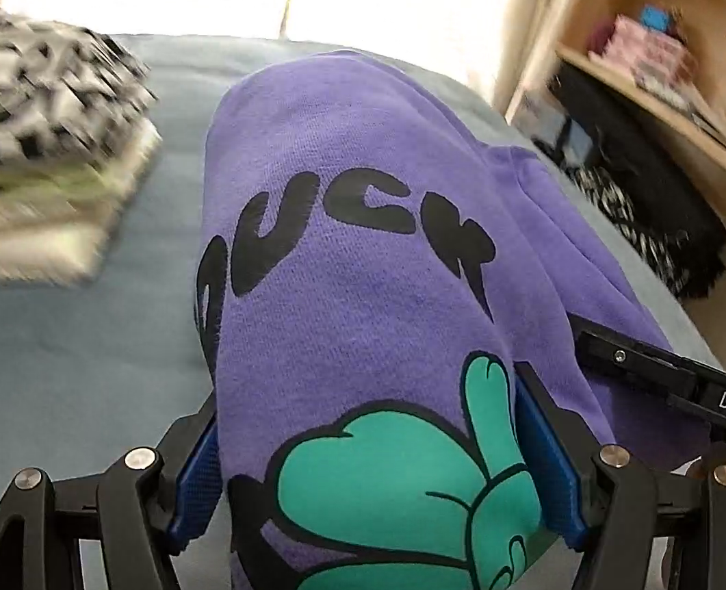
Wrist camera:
Q: How far apart are the point at x=32, y=409 and the point at x=420, y=519 in real space, point to point in inches?
A: About 10.9 inches.
Q: Find out if the point at x=406, y=19 is farther than 61 inches from the camera
A: No.
Q: Given the point at x=383, y=463 and the point at x=555, y=122, return the one closer to the camera.
A: The point at x=383, y=463 is closest.
Q: Not the pixel distance, the real one: how far is the point at x=383, y=463 from the point at x=555, y=122 in inches?
A: Roughly 54.0 inches in a straight line.
Q: How far away from the viewer does the point at x=32, y=409 sit in inches?
A: That's 8.4 inches.
Q: Range to the point at x=563, y=456 in inches?
A: Maybe 3.0 inches.
Q: The point at x=420, y=519 is how far from the camera in inches?
A: 2.6 inches.
